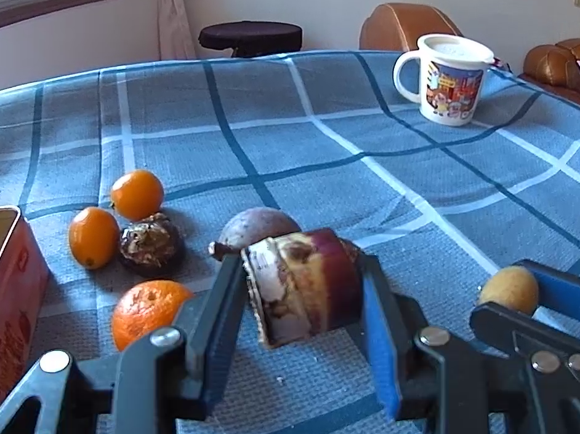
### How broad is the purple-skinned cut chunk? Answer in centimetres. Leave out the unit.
3.2

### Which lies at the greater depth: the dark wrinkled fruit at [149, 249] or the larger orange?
dark wrinkled fruit

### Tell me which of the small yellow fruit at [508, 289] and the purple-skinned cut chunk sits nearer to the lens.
purple-skinned cut chunk

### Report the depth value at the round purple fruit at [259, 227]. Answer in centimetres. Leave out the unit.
18.7

